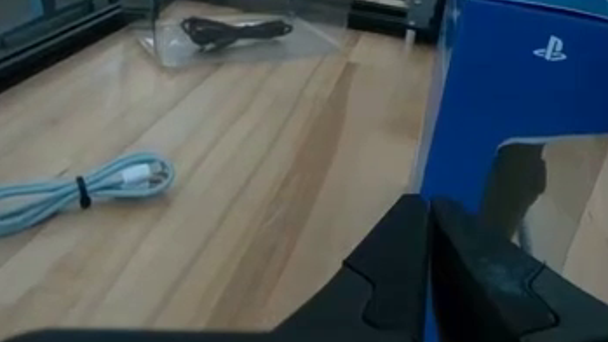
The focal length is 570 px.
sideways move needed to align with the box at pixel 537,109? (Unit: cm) Right 4.4 centimetres.
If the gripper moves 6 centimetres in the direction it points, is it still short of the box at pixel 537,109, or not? Yes.
